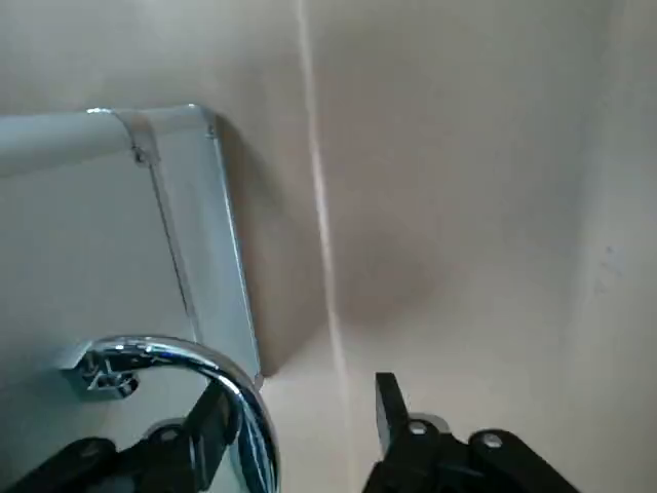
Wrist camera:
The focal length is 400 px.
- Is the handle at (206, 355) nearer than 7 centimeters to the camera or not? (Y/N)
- N
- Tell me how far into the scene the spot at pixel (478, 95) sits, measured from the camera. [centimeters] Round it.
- around 23 centimeters
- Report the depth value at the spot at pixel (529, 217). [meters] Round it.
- around 0.25 meters
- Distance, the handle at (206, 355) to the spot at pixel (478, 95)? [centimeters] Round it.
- around 21 centimeters
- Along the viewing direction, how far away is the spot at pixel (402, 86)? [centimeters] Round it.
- around 24 centimeters
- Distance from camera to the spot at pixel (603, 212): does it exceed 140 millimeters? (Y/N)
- Y
